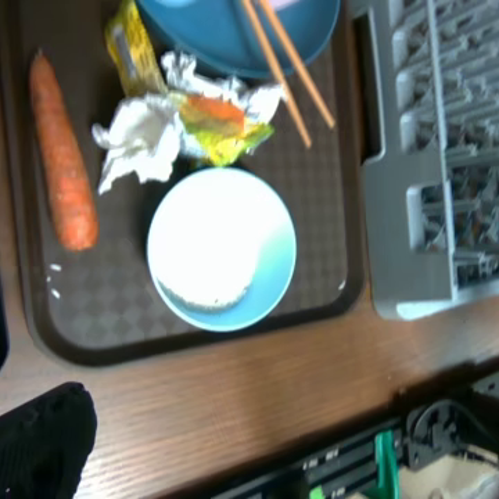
Operator: Would you need to subtract from the orange carrot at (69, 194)'s x-coordinate to reach the centre's x? Answer in JSON.
Robot: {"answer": "no"}
Operator: Sorting the image centre and the orange carrot by x descending, which comes first, the object or the centre? Answer in JSON.
Robot: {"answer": "the centre"}
